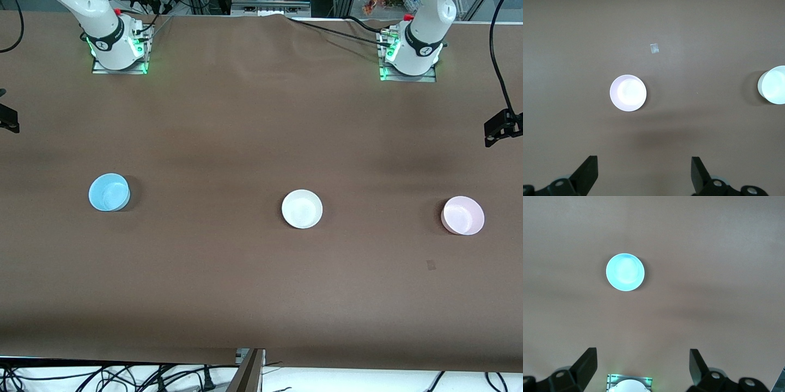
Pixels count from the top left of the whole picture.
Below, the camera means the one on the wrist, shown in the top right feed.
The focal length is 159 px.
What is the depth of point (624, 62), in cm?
54.3
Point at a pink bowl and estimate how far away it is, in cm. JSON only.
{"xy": [628, 92], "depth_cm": 55.5}
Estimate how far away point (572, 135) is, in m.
0.59
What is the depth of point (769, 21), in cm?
50.1
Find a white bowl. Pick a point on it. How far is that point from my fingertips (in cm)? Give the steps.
Where the fingertips would meet: pixel (645, 159), depth ≈ 16.4 cm
White bowl: pixel (773, 84), depth ≈ 52.0 cm
Ahead = object depth - fingertip depth = 52.0 - 16.4 = 35.6 cm
Right of the fingertips ≈ 40.2 cm
Down from the fingertips ≈ -11.1 cm
Straight-line distance = √(ahead² + right² + down²) = √(35.6² + 40.2² + (-11.1)²) = 54.8 cm
